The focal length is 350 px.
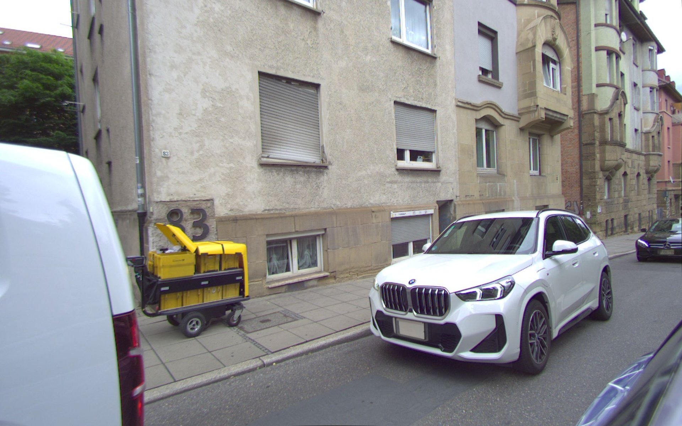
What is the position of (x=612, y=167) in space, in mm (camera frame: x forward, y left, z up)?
(20467, -16039, 2352)

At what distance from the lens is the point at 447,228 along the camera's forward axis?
527 cm

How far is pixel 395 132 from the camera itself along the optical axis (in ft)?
29.9

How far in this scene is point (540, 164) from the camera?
15568mm

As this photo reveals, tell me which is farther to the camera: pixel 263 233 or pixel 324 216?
pixel 324 216

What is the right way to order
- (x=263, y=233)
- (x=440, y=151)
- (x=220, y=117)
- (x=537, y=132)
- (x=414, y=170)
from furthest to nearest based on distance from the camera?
(x=537, y=132)
(x=440, y=151)
(x=414, y=170)
(x=263, y=233)
(x=220, y=117)

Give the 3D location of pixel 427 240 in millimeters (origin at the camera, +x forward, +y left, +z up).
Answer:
(5408, -1397, -469)

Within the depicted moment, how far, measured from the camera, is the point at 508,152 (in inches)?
516

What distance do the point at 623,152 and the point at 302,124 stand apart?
71.5ft

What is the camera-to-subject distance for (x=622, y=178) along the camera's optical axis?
22.8m

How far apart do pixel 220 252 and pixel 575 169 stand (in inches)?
869

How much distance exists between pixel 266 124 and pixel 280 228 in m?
1.99

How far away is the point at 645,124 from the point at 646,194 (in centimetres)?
524

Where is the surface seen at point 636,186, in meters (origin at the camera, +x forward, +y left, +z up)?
(24.92, -21.21, 1.52)

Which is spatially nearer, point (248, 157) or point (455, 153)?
point (248, 157)

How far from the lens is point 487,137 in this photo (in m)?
13.4

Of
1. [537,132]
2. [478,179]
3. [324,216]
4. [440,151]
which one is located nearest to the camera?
[324,216]

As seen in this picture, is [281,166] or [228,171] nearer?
[228,171]

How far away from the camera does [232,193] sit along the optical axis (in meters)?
6.36

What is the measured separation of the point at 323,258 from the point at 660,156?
33086 millimetres

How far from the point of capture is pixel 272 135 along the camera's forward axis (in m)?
6.99

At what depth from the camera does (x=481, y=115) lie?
13.5m

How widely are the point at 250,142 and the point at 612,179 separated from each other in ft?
79.7
